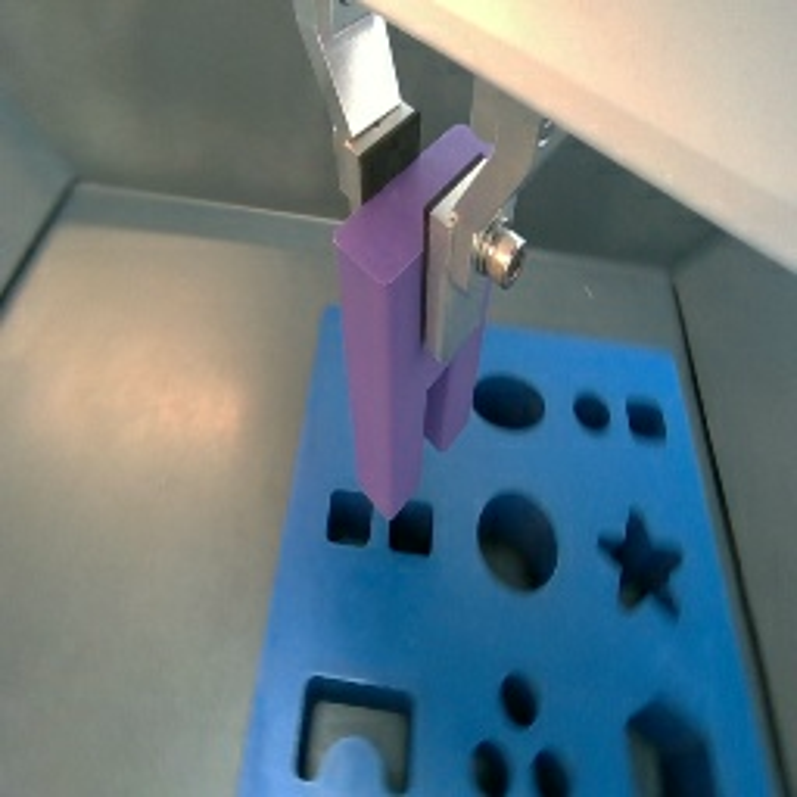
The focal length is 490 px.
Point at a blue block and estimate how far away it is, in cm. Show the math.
Location: (549, 611)
Edges: (281, 554), (717, 554)
Size in pixels = 717 - 281 = 436 px
Physical size ≈ 23.1 cm
Depth = focal length × physical size / size in pixels = 490 × 23.1 / 436 = 26.0 cm
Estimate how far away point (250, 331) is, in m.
0.37
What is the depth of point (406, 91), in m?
0.36
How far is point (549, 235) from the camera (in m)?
0.42
